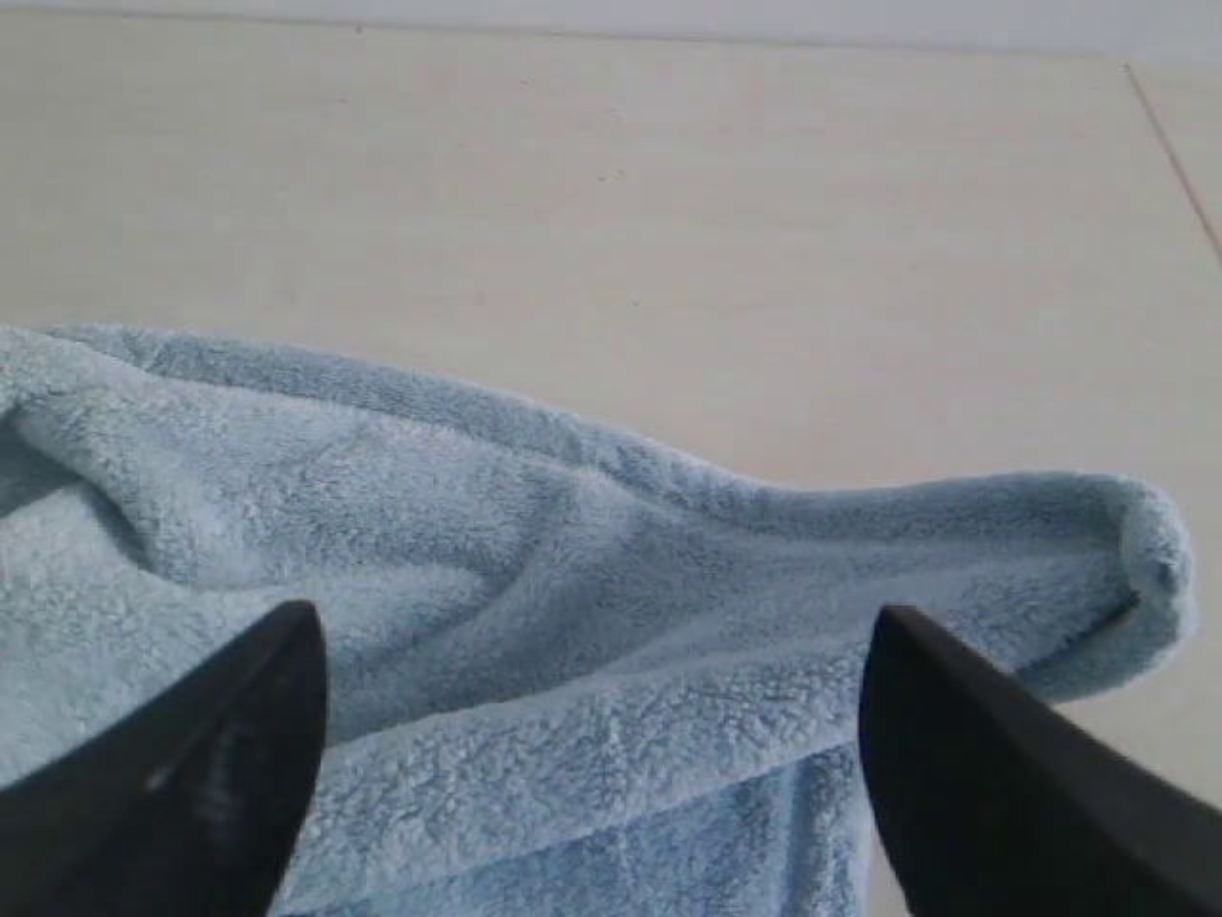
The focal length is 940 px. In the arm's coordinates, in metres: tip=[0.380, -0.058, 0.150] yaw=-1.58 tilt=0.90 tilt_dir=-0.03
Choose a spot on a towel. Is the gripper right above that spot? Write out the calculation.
Towel: pixel (596, 635)
Where the gripper would land: (578, 832)
Offset right in the image ≈ 0.004 m
Offset up in the image ≈ 0.056 m
Image right, in the arm's axes = (cos(yaw), sin(yaw)) = (cos(-1.58), sin(-1.58)) = (-0.009, -1.000)
Image up, in the arm's axes = (-sin(yaw), cos(yaw)) = (1.000, -0.009)
Move = offset right × image right + offset up × image up = 0.004 × (-0.009, -1.000) + 0.056 × (1.000, -0.009) = (0.056, -0.005) m
Target = tip + move = (0.380, -0.058) + (0.056, -0.005) = (0.436, -0.063) m
Length of the move = √(0.056² + (-0.005)²) = 0.056 m
Lined up (within 0.02 m)? 0.056 ≥ 0.02, so no
